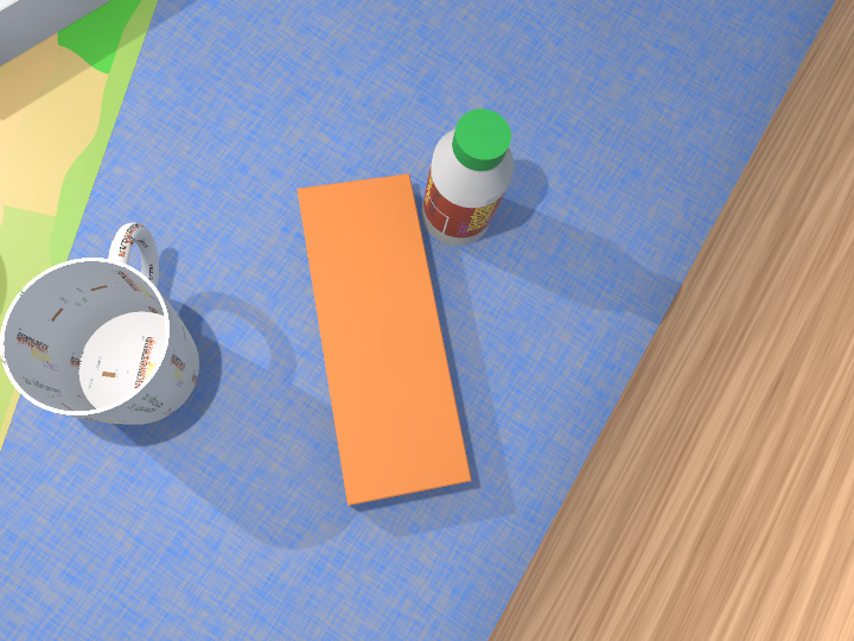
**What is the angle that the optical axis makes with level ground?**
74 degrees

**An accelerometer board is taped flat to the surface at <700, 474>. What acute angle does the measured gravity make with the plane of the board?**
0 degrees

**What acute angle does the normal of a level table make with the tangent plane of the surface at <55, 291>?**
1 degree

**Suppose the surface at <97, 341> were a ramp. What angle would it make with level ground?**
1 degree

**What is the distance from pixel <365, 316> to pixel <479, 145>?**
122 mm

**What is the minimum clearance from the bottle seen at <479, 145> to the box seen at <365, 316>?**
6 mm

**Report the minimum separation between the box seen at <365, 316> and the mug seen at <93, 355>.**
73 mm

